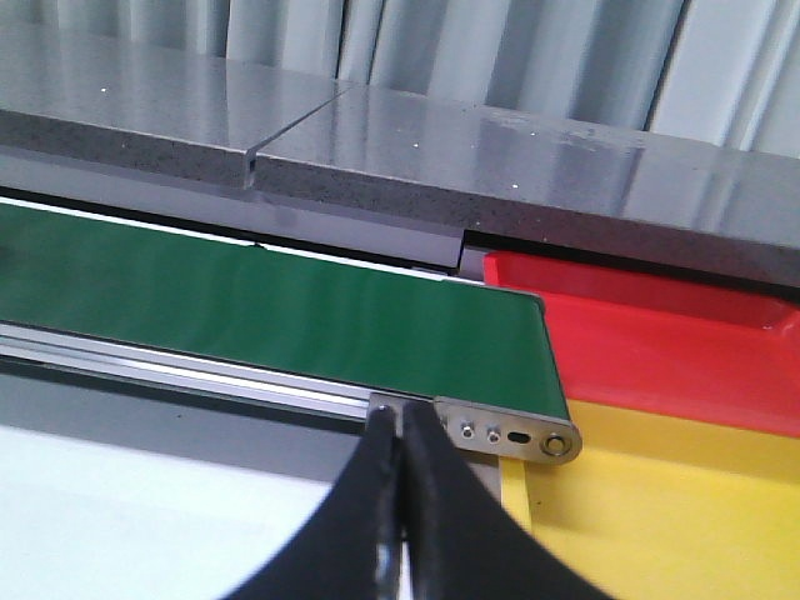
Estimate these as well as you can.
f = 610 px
(1) how far is the yellow tray located at [670, 506] off the gripper centerline, left or right? Use a full sentence.
Solution: Centering the tool tip on the yellow tray located at [670, 506] calls for a sideways translation of 6.4 inches right.
(2) In the gripper's own coordinates, how far up or down is the yellow tray located at [670, 506] from its approach axis? Use a full sentence.
Solution: Relative to where the jaws point in the wrist view, the yellow tray located at [670, 506] is 7.2 inches down.
(3) Would the gripper still be short of the yellow tray located at [670, 506] after advancing 16 inches in the direction it points?
Solution: No
